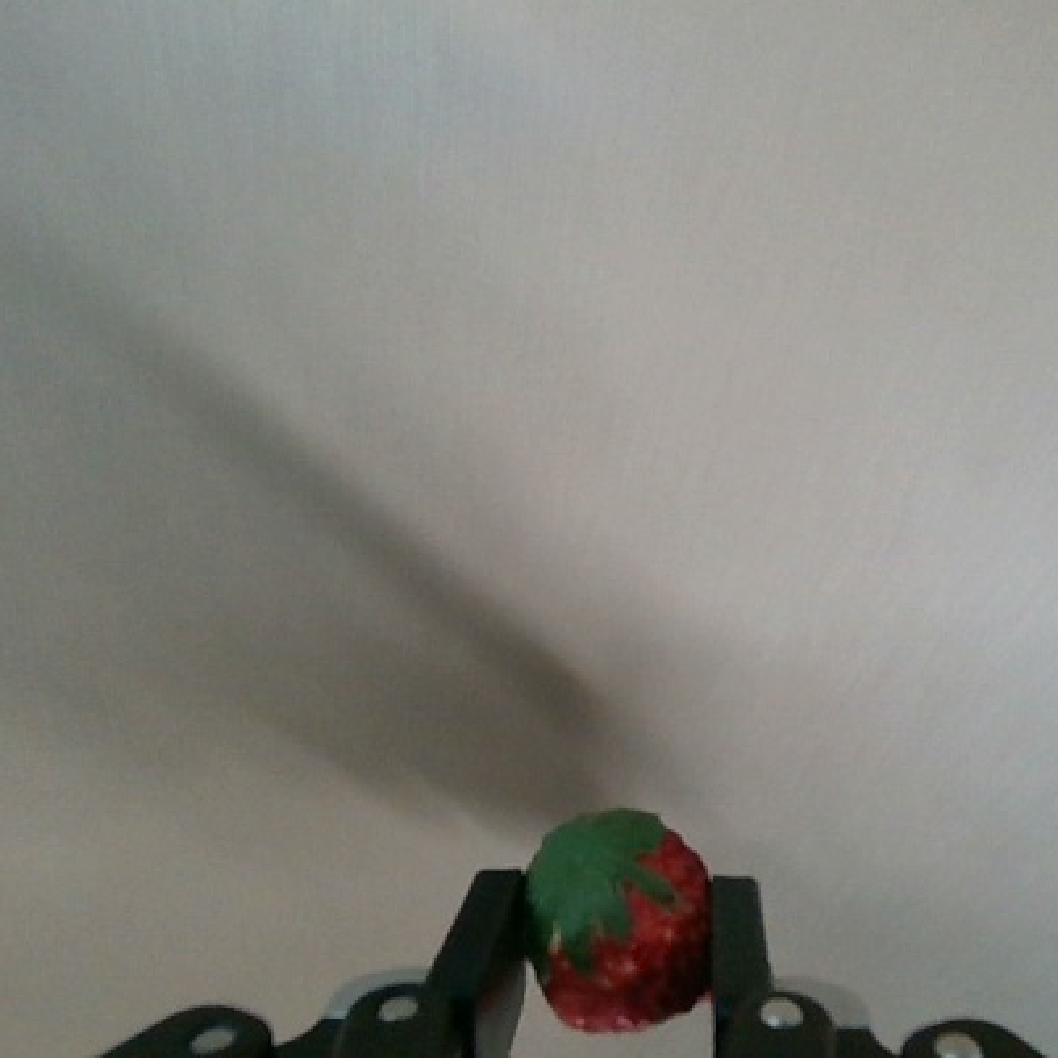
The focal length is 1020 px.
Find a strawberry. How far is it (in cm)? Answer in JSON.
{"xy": [614, 885], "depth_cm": 14.2}
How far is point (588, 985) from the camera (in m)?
0.14
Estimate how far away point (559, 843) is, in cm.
15.3
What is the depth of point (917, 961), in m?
0.21
